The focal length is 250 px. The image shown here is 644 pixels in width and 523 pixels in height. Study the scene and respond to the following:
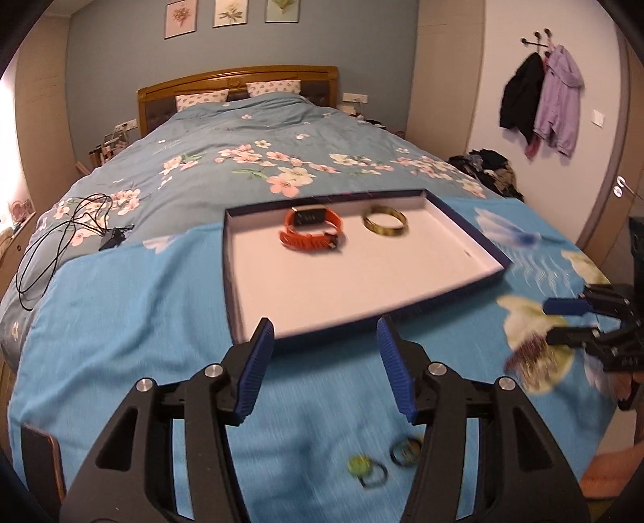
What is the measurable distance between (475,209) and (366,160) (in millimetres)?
543

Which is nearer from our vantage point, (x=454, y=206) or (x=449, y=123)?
(x=454, y=206)

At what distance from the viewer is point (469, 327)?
199mm

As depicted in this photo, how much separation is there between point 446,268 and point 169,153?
3.175 feet

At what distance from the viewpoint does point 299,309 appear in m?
0.209

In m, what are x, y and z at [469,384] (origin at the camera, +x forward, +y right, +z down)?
(0.068, 0.051, 0.044)

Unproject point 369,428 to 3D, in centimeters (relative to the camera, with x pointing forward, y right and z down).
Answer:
(13.4, 2.9, 11.2)

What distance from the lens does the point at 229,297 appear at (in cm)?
18.0

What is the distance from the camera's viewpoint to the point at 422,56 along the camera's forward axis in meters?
1.706

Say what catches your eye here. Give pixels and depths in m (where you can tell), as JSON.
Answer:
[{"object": "mottled gold bangle", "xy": [385, 221]}, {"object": "black cable", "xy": [60, 241]}, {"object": "orange watch band", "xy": [312, 229]}, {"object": "floral bed", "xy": [262, 160]}, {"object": "shallow navy box", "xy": [459, 225], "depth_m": 0.306}]

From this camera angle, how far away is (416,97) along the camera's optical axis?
79.96 inches

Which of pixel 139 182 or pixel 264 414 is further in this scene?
pixel 139 182

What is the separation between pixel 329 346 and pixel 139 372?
158mm

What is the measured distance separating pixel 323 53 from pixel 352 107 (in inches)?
24.61

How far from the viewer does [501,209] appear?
1.352 ft

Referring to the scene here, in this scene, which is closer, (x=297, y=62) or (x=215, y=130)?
(x=215, y=130)

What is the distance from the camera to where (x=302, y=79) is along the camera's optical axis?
1711mm

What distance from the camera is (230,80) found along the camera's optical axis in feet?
5.071
